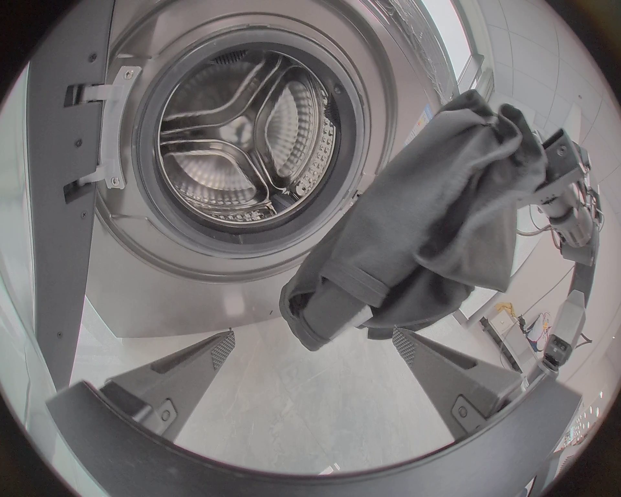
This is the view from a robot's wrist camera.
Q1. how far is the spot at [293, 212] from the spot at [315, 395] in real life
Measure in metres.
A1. 0.511 m

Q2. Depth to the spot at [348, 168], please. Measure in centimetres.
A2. 27.4 cm

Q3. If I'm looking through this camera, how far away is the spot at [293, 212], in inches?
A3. 14.1 in

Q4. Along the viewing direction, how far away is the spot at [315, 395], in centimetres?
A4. 39.2 cm

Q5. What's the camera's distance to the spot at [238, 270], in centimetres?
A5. 30.3 cm

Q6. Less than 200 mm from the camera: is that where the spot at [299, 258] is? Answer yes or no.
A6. No

